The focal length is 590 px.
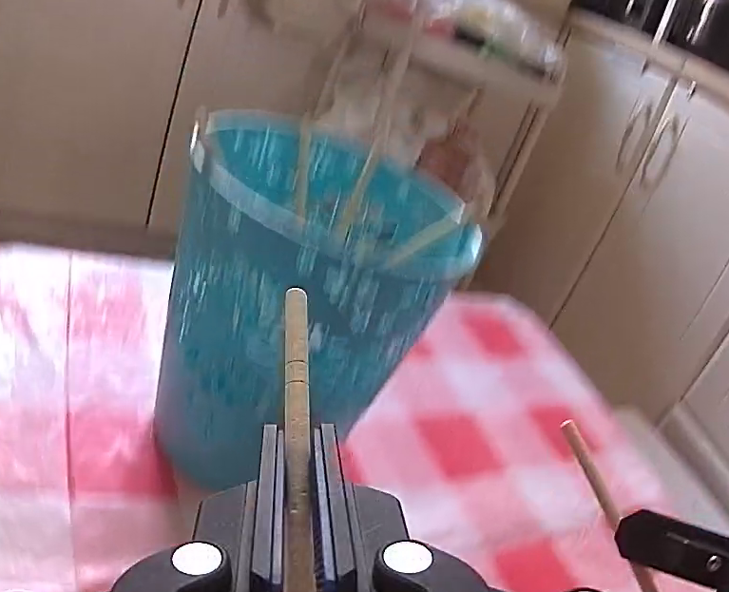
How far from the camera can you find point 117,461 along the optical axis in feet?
0.872

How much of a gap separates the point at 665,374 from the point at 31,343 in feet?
3.050

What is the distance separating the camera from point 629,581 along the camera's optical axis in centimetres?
32.5

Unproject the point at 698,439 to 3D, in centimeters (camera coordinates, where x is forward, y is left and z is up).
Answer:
(81.3, -54.3, -22.6)

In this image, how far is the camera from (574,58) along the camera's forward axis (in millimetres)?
1121

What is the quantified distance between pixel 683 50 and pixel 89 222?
131.0 centimetres

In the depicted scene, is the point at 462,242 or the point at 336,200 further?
the point at 336,200

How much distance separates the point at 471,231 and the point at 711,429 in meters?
0.774

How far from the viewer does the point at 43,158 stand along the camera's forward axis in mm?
957

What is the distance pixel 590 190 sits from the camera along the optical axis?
3.545 ft

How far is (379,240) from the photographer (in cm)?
30.8

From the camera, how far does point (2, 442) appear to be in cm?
24.0

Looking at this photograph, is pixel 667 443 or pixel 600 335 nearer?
pixel 667 443

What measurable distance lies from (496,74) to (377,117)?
207 mm

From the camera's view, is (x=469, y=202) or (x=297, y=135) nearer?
(x=297, y=135)

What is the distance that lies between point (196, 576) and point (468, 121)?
3.809 ft

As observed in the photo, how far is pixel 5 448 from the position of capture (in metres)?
0.238

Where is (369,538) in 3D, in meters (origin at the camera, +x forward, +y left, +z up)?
(0.088, -0.002, -0.038)

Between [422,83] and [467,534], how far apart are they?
75.6 centimetres

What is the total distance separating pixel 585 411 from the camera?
1.546 feet

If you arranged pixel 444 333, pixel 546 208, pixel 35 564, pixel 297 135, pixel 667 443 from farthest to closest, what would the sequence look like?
pixel 546 208
pixel 667 443
pixel 444 333
pixel 297 135
pixel 35 564

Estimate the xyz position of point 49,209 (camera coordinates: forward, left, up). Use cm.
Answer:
(102.4, 61.4, 17.3)

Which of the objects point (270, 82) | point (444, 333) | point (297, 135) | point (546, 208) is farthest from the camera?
point (546, 208)
